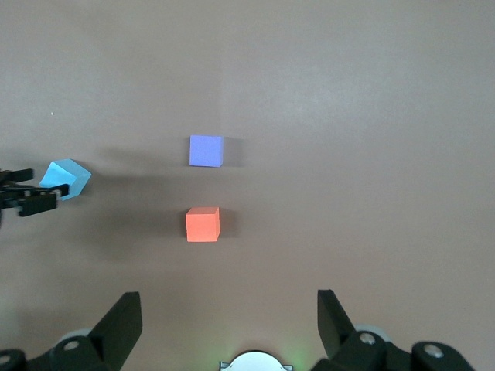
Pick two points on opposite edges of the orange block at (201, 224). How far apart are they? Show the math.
Physical size ≈ 6.8 cm
Endpoints: (186, 224), (219, 224)
Size in pixels = 219 − 186 = 33 px
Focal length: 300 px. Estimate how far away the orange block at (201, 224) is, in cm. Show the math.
Distance from the camera = focal length × physical size ÷ size in pixels = 300 × 6.8 ÷ 33 = 61.8 cm
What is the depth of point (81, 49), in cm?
62.0
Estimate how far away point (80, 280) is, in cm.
72.6
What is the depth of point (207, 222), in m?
0.62
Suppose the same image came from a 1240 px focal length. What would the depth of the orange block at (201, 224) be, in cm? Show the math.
Distance from the camera = focal length × physical size ÷ size in pixels = 1240 × 6.8 ÷ 33 = 255.5 cm
